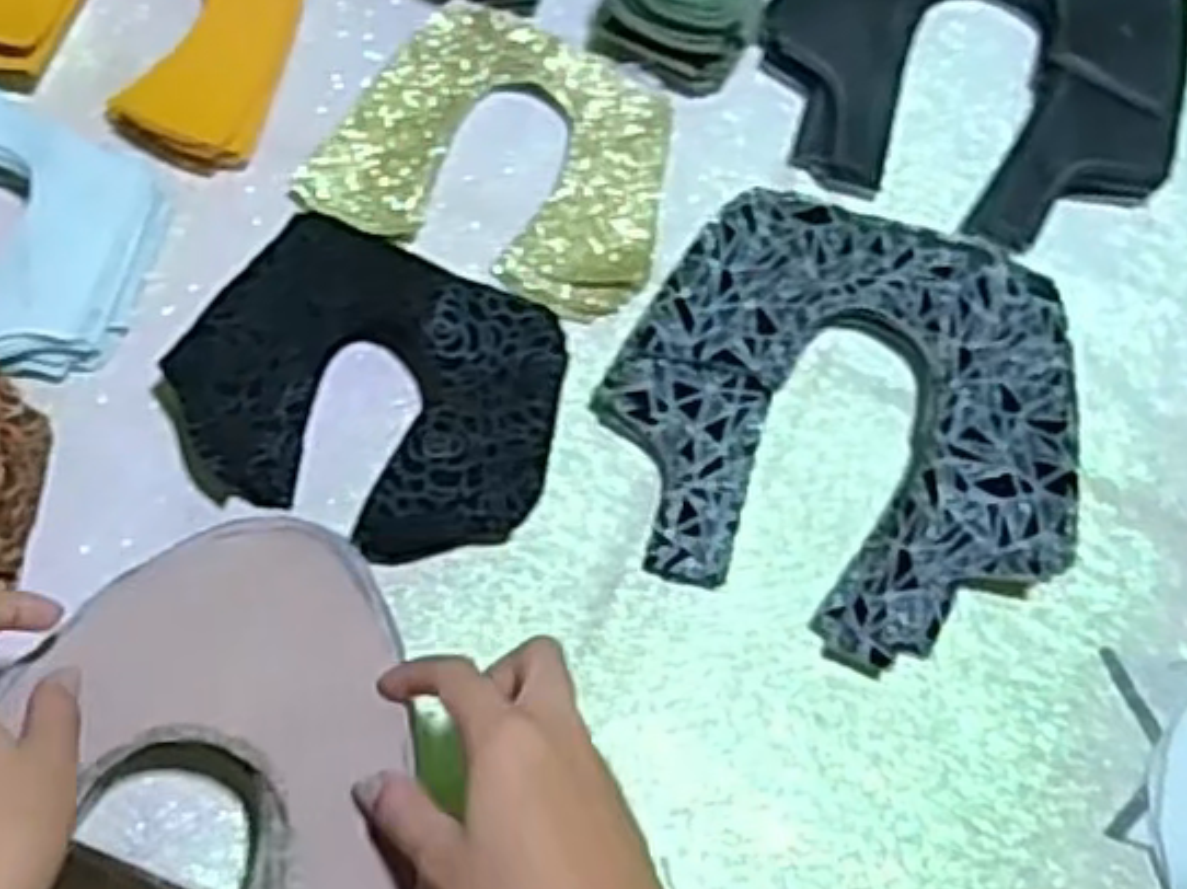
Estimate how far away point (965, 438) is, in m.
0.587
